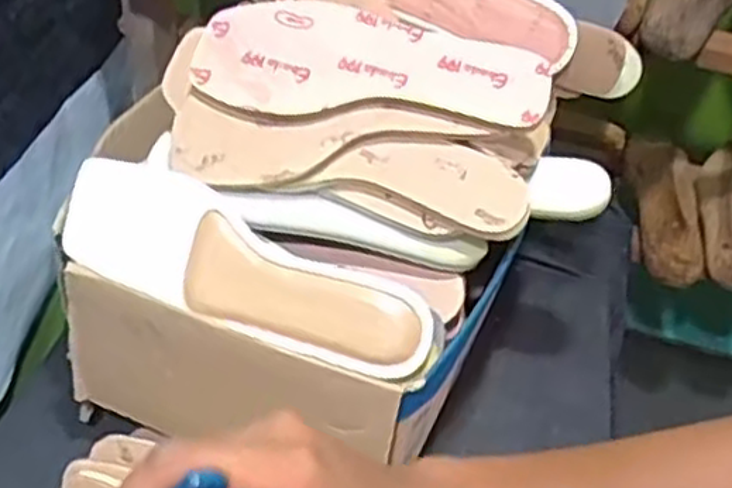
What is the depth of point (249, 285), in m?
0.575
